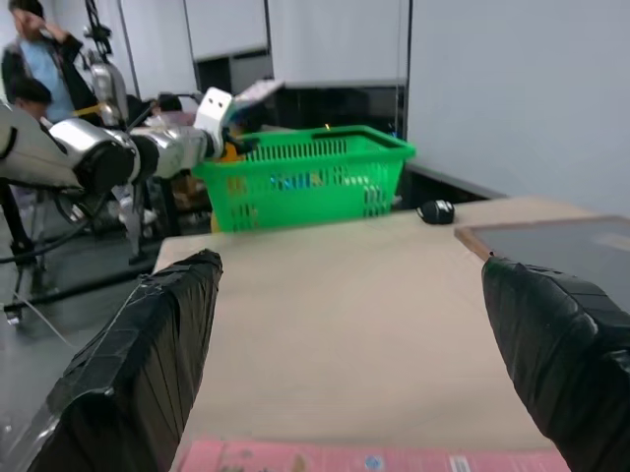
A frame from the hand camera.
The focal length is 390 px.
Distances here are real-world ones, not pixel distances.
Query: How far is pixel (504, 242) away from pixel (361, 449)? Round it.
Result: 41 centimetres
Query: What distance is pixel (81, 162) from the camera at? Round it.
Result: 40 centimetres
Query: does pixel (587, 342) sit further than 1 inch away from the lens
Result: Yes
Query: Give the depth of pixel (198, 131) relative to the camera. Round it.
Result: 60 centimetres
